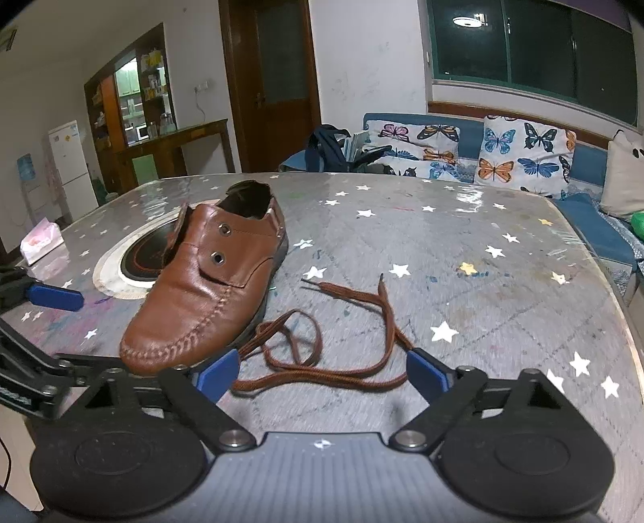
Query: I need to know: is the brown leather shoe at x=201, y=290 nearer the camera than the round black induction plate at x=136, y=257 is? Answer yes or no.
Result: yes
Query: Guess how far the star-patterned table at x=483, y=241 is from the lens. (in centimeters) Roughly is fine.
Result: 34 centimeters
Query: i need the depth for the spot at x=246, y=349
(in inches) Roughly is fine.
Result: 9 inches
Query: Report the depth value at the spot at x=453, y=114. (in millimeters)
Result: 1737 millimeters
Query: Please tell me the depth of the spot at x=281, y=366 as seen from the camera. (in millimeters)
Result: 202 millimeters
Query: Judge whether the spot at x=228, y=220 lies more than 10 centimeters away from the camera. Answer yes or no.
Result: yes
